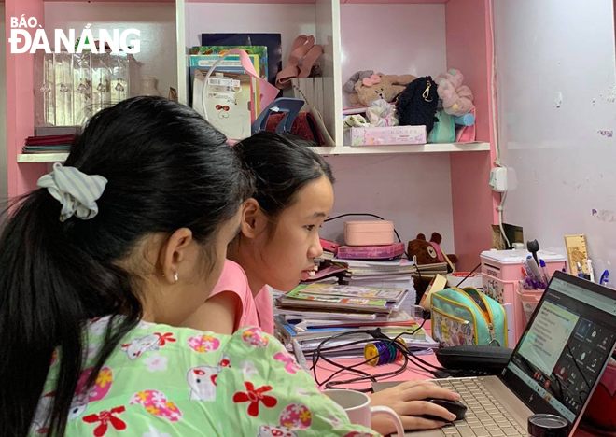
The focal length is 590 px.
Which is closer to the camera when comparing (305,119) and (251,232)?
(251,232)

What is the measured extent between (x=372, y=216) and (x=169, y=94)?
0.74 metres

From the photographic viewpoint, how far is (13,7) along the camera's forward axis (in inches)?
62.0

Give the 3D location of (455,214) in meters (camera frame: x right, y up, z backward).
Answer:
(0.48, 0.01, -1.93)

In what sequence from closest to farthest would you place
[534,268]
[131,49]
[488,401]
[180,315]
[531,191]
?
[180,315], [488,401], [534,268], [531,191], [131,49]

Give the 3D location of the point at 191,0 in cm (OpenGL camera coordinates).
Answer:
(-36, 67, -183)

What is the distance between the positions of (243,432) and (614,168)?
0.95 metres

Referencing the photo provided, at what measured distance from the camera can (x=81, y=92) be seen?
163cm

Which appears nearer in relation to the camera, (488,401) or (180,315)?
(180,315)

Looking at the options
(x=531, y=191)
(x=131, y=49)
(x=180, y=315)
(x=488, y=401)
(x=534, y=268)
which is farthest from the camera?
(x=131, y=49)

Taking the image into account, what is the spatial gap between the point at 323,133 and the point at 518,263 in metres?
0.61

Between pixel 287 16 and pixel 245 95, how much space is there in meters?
0.42

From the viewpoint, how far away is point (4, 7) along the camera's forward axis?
1759 mm

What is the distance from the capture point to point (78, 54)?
165cm

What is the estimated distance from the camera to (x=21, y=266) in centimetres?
56

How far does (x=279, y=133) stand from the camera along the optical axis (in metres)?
1.21

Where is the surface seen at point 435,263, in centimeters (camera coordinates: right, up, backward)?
(39, -14, -180)

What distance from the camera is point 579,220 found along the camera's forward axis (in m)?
1.26

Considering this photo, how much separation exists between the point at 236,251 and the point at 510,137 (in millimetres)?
849

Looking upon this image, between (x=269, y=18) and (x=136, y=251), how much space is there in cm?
142

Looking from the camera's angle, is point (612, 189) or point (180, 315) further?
point (612, 189)

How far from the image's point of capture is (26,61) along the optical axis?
1612 millimetres

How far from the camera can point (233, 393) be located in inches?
19.0
